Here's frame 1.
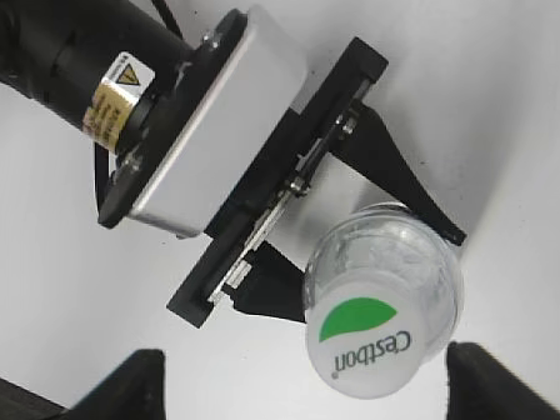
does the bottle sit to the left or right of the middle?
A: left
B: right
B
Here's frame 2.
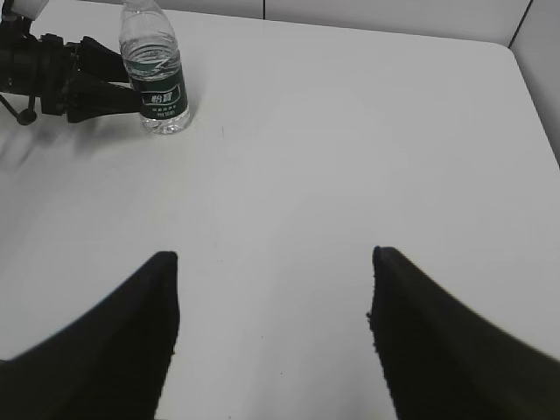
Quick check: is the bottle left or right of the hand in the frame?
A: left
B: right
A
